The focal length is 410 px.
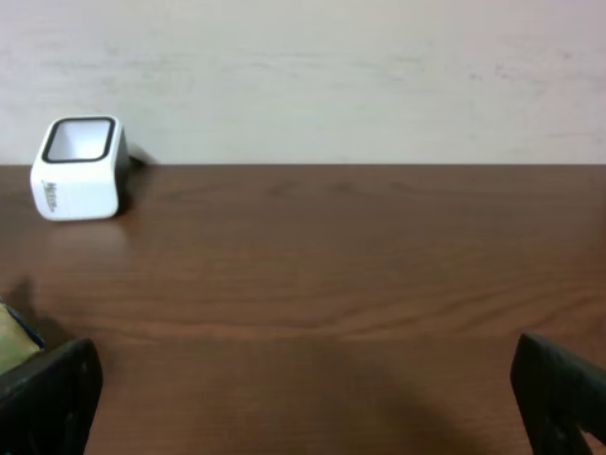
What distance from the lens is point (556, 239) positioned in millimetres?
447

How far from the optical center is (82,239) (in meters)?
0.430

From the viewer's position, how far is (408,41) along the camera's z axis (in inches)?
20.77

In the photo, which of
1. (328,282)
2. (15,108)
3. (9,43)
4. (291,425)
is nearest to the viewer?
(291,425)

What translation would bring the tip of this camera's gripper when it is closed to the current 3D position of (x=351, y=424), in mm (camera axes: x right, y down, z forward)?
(32, 89, 163)

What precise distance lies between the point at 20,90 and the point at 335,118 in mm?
424

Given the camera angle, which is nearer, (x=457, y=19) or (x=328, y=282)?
(x=328, y=282)

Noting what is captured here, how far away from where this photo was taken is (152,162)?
23.51 inches

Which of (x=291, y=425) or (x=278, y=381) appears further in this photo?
(x=278, y=381)

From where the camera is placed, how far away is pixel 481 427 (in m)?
0.256

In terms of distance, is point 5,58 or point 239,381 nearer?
point 239,381

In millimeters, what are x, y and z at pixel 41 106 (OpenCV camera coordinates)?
(-357, -164, 549)

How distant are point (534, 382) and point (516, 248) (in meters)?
0.384

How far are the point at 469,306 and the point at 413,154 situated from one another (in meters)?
0.312

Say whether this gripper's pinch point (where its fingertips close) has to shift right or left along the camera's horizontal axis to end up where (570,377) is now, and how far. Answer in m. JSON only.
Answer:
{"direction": "right", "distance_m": 0.052}

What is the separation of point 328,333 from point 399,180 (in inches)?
12.18

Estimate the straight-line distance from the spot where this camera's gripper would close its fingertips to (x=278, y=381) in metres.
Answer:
0.202

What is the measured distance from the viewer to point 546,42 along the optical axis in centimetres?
53.6

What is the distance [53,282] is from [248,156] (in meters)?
0.314

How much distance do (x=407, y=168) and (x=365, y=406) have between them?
40.4 centimetres

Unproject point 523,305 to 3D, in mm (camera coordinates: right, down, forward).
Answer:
(191, 67, 355)

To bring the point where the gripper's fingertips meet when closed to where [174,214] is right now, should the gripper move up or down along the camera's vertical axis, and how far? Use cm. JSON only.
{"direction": "up", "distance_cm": 5.0}

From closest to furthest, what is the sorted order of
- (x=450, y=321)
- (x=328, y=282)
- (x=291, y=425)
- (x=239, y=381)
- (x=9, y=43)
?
(x=291, y=425)
(x=239, y=381)
(x=450, y=321)
(x=328, y=282)
(x=9, y=43)

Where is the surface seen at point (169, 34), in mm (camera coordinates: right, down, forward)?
(-168, -243, 512)

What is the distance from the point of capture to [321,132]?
0.585 meters

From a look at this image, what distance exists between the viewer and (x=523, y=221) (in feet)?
1.565

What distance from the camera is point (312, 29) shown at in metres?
0.515
